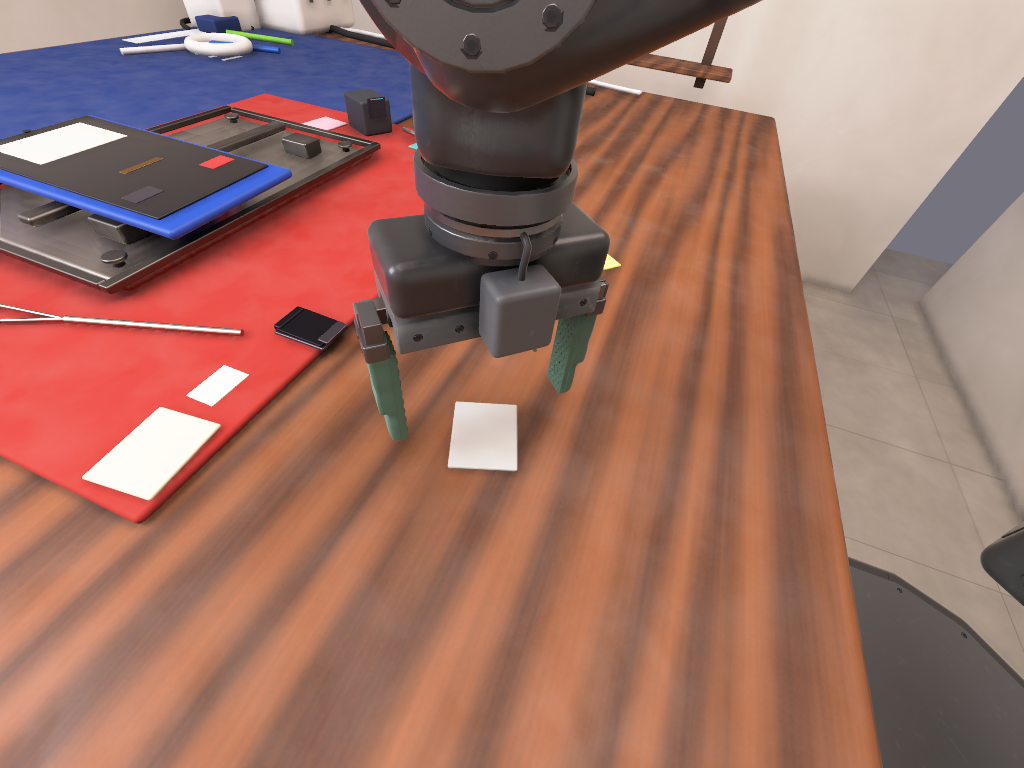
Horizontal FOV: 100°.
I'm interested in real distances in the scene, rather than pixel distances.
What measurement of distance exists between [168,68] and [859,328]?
2.312 metres

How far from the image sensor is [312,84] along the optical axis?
2.786 ft

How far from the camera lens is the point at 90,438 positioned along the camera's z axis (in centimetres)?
28.2

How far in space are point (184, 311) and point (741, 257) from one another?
0.606 m

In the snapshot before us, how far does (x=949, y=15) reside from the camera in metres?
1.302

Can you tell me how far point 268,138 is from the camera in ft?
2.038

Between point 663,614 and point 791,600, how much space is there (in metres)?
0.082

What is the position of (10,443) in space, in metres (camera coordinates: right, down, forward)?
(-0.323, 0.038, 0.275)

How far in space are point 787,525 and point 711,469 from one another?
58 mm

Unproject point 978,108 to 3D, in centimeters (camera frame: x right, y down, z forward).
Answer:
(153.9, -90.9, 140.8)

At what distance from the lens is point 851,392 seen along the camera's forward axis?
1.478 m

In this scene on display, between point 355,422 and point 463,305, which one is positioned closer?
point 463,305

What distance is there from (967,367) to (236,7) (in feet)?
8.309

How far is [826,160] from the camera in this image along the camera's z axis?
1.641 m

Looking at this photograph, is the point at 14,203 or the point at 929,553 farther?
the point at 929,553

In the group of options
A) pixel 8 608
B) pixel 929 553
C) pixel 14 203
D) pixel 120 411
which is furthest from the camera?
pixel 929 553

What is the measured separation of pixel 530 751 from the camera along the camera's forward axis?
20.0cm

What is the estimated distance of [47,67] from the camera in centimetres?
78.0

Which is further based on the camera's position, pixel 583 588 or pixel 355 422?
pixel 355 422

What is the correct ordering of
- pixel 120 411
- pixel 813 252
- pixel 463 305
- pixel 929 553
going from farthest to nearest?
pixel 813 252, pixel 929 553, pixel 120 411, pixel 463 305

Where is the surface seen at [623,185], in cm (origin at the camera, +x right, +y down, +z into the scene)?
(17.2, -30.7, 66.0)

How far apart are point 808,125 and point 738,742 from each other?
2.049 m

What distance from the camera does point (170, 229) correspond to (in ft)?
1.266
